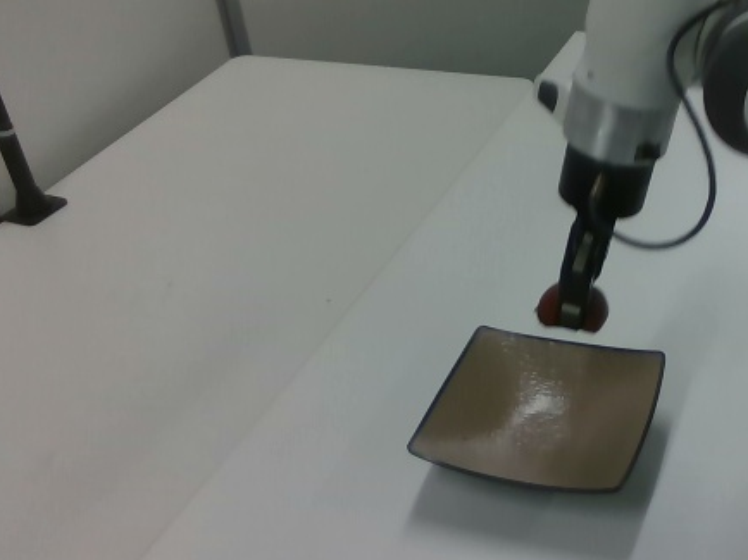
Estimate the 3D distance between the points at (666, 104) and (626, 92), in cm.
3.5
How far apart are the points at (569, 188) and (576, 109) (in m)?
0.07
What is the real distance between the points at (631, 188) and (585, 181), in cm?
3.8
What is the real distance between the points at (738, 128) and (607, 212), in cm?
15.9
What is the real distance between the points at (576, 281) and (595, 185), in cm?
8.4
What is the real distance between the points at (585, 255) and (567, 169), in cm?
7.2
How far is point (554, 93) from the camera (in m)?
0.86
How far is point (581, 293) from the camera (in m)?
0.89
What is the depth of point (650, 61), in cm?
77.8
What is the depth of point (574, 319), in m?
0.94
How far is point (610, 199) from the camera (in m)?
0.85
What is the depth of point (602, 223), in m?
0.87
